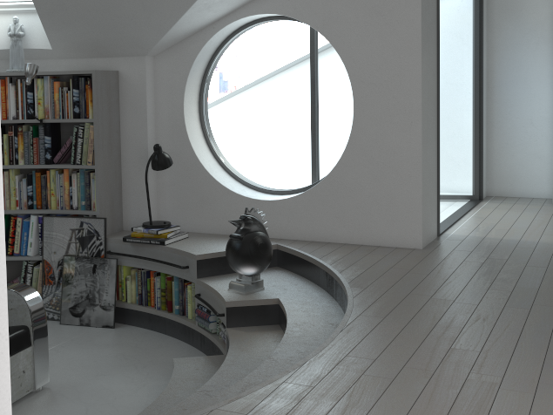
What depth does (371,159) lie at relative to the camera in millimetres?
5766

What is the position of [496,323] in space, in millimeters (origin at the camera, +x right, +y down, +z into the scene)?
(1080, 566, 3928)

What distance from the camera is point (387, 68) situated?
5619 mm

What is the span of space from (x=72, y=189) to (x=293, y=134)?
66.4 ft

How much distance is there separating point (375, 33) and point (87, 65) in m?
2.50

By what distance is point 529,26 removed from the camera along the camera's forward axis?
26.3 ft

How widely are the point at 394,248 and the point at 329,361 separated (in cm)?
247

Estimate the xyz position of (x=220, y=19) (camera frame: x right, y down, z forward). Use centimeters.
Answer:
(-45, -151, 609)

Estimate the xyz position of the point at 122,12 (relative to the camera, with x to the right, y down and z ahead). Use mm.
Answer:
(-1175, -1482, 5739)

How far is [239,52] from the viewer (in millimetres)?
37260

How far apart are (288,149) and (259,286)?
838 inches

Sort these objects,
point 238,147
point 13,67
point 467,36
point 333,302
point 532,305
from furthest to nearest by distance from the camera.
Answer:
point 467,36
point 238,147
point 13,67
point 333,302
point 532,305

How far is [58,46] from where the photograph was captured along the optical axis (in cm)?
633

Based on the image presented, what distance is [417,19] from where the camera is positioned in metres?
5.48

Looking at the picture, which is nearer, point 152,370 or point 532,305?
point 532,305

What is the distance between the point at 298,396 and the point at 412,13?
11.0 feet

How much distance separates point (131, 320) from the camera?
246 inches

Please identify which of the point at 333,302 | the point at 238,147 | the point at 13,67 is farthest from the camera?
the point at 238,147

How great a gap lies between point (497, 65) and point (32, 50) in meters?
4.77

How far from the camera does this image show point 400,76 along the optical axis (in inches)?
220

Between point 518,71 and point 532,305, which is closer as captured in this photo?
point 532,305

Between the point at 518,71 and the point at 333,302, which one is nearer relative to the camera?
the point at 333,302

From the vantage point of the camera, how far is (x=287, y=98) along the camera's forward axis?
2626 centimetres
